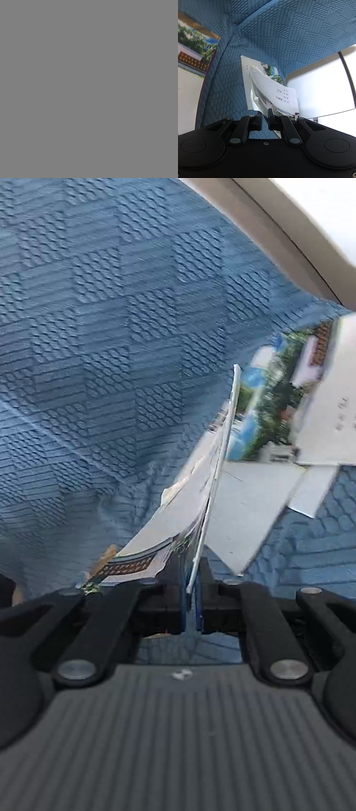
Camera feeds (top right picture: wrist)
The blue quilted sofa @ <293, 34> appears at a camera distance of 34 cm.
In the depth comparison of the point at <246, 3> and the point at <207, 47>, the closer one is the point at <207, 47>.
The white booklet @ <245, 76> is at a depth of 32 cm.
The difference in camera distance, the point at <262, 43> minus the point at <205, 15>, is 16 cm.
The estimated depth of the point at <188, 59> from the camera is 14 cm.
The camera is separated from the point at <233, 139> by 6 cm.
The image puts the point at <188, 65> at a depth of 14 cm.
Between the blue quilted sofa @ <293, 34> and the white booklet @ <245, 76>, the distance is 24 cm.
